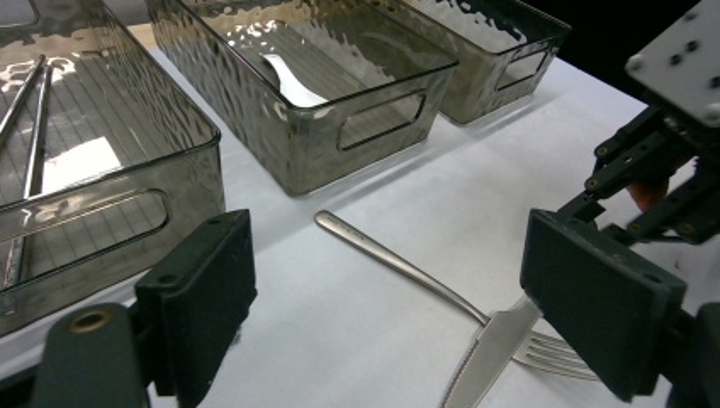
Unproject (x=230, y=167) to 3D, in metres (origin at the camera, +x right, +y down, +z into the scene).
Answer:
(-0.097, -0.028, 0.275)

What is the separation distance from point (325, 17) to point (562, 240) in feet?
1.243

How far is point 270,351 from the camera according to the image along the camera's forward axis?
19.4 cm

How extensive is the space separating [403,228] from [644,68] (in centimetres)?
16.3

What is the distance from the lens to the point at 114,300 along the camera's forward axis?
0.195 m

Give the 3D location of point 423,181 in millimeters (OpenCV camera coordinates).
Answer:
(52, -19, 304)

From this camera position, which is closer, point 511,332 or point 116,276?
point 116,276

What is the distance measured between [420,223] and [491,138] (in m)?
0.147

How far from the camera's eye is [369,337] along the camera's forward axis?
0.685 ft

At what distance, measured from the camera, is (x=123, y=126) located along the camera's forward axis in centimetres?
28.3

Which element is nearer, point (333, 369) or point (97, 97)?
point (333, 369)

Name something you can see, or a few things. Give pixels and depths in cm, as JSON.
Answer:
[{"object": "fork", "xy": [391, 259], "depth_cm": 24.0}]

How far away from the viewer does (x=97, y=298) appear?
0.194 metres

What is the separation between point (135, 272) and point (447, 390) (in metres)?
0.182

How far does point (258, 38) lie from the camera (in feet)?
1.352

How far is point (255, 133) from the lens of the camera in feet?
0.871

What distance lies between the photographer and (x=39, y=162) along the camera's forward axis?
0.247m
